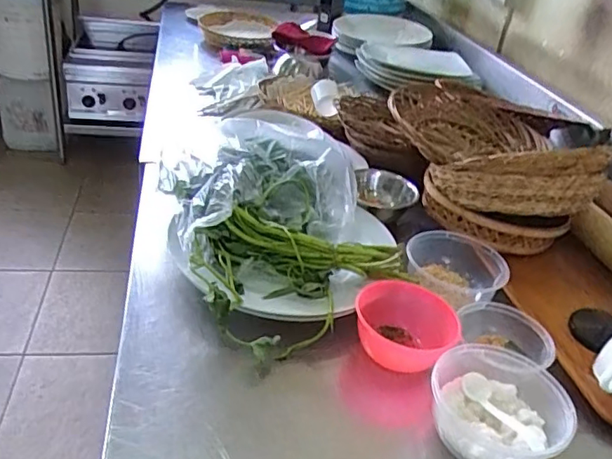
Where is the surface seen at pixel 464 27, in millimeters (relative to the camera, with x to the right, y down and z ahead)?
(451, -576, 1617)

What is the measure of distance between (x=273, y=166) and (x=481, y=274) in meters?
0.294

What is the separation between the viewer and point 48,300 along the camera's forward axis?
5.947 ft

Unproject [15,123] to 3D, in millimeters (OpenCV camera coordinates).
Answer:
(-1382, -503, 2601)

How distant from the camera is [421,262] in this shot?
27.66 inches

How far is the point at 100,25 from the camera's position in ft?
8.681

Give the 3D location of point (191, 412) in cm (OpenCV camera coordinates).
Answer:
(-10.2, 16.3, 49.5)

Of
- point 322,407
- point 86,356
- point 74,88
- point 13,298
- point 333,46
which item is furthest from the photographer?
point 74,88

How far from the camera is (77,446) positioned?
4.495 ft

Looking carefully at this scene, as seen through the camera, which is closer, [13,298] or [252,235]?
[252,235]

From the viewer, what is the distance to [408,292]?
24.33 inches

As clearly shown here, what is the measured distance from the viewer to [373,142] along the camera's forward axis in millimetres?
944

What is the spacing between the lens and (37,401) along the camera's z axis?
146.9cm

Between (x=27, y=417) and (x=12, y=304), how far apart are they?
0.467 m

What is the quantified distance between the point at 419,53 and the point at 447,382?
1.156 meters

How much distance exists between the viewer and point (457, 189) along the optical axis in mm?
743

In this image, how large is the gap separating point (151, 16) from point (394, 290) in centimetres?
235.4

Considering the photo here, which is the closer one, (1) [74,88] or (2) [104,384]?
(2) [104,384]

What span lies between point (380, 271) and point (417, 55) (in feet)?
3.364

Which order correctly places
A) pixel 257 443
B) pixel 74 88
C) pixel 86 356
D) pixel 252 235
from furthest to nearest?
pixel 74 88 → pixel 86 356 → pixel 252 235 → pixel 257 443

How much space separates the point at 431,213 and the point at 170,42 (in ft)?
4.767

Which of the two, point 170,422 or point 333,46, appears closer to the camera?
point 170,422

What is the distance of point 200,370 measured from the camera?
54.0 centimetres
